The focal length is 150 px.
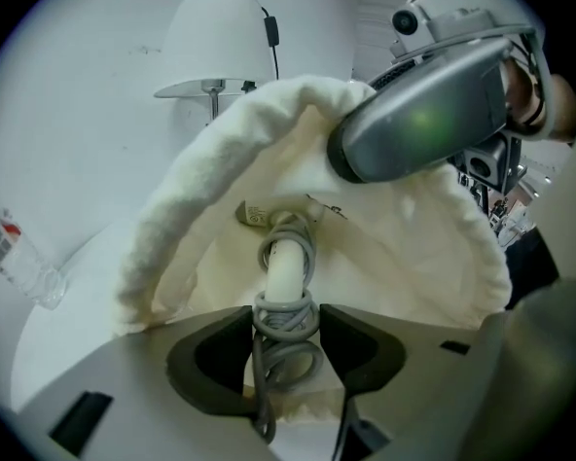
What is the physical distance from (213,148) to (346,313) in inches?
3.19

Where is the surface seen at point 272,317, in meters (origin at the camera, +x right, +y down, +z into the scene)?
(-0.007, 0.041, 0.062)

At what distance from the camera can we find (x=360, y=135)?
1.69 inches

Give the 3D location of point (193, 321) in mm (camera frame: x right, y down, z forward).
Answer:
(-37, 35, 45)

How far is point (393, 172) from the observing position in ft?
0.163

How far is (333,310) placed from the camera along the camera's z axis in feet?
0.202

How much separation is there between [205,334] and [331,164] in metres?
0.081

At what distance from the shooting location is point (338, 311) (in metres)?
0.060

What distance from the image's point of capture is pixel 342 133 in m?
0.047

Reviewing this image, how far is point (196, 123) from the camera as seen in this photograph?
0.276m

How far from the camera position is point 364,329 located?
0.043 meters

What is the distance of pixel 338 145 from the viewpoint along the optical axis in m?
0.050

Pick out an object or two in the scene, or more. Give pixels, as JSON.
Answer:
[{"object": "coiled grey cord", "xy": [287, 347]}]

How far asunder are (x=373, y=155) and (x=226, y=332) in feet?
0.282

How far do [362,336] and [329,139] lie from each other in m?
0.075
